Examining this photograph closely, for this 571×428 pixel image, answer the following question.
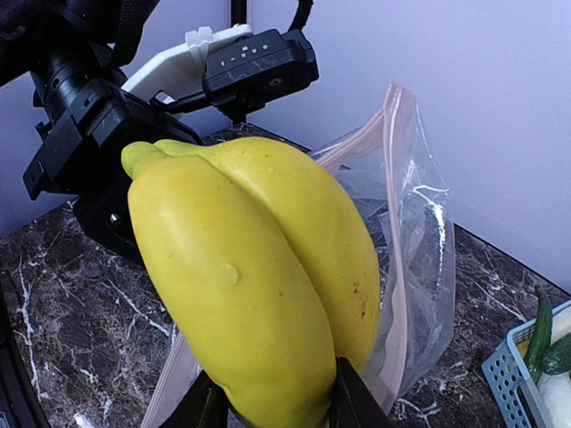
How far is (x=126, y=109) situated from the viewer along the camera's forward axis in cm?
10.7

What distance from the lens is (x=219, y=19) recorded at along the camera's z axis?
0.676 metres

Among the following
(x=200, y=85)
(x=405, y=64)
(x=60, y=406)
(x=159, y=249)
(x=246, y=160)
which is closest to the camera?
(x=159, y=249)

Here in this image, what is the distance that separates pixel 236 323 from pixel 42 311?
464 mm

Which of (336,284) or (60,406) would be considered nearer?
(336,284)

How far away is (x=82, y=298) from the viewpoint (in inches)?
14.71

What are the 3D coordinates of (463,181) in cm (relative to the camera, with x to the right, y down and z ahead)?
(35.0, -6.3, 53.7)

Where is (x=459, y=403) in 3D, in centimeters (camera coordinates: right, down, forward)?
(21.8, 23.4, 29.4)

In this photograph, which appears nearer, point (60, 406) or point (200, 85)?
point (200, 85)

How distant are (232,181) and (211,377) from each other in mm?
51

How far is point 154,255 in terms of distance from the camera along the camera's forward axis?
0.213 feet

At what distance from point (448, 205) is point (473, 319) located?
0.263 metres

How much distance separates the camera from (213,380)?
0.069 metres

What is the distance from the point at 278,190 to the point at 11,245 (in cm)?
62.8

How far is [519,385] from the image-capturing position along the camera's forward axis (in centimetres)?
24.0

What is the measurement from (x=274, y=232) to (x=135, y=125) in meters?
0.080

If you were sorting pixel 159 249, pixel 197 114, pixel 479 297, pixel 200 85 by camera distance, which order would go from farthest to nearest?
1. pixel 197 114
2. pixel 479 297
3. pixel 200 85
4. pixel 159 249

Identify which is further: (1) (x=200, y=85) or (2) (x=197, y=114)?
(2) (x=197, y=114)

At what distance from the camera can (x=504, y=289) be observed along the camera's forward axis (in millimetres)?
433

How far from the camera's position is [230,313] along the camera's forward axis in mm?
62

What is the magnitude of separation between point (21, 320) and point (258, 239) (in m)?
0.485

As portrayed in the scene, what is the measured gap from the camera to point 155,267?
0.065 m

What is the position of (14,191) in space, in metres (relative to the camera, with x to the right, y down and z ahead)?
(-0.550, -0.046, 0.461)
